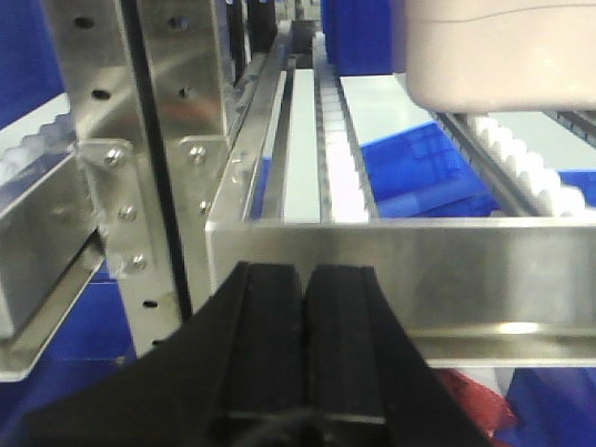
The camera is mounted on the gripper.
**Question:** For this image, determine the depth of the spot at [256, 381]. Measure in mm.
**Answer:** About 77 mm

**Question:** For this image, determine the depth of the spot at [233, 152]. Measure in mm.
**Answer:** About 373 mm

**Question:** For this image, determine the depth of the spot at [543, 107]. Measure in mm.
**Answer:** About 549 mm

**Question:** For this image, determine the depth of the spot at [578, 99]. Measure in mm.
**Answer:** About 567 mm

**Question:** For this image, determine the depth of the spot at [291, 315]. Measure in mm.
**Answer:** About 94 mm

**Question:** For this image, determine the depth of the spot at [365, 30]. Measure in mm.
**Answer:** About 812 mm

